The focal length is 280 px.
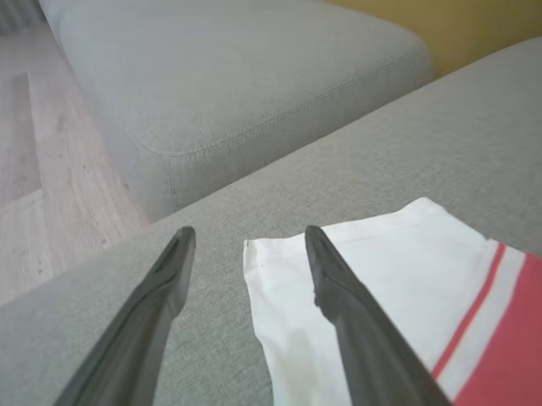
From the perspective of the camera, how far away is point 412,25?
1.862 feet

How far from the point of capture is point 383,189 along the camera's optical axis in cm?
21.6

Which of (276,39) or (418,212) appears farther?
(276,39)

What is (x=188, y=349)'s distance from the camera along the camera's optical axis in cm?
14.4

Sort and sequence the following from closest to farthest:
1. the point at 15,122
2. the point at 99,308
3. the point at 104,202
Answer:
the point at 99,308
the point at 104,202
the point at 15,122

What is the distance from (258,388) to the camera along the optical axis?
0.129 meters

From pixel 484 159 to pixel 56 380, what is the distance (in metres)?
0.333

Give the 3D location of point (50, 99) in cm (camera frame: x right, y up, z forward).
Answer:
(-105.1, 49.9, 122.5)

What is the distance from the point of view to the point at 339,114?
1.389ft

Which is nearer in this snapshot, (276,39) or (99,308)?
(99,308)

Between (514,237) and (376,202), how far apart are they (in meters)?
0.083

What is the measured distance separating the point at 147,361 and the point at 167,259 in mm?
32

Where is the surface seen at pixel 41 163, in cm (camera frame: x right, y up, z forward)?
(-80.6, 14.2, 89.5)

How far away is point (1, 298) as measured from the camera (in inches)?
22.20

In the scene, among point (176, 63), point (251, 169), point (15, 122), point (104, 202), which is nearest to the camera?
point (251, 169)

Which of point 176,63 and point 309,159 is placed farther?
point 176,63

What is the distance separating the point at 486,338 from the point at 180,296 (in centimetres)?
15.0

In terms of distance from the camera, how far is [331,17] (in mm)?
555

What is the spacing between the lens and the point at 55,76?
4.608 feet

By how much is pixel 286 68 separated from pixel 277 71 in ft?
0.054

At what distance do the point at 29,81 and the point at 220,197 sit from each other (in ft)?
6.111

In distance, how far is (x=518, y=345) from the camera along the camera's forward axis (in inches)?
5.07

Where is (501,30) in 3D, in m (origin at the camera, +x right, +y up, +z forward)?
(0.407, 0.306, 0.506)
